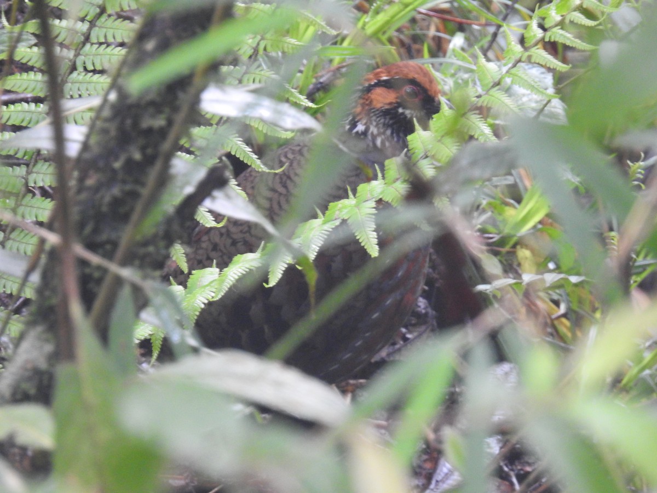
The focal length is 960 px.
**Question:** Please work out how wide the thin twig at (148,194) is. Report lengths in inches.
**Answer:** Roughly 0.3 in

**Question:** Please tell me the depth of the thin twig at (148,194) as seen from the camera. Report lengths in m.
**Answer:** Roughly 0.581 m

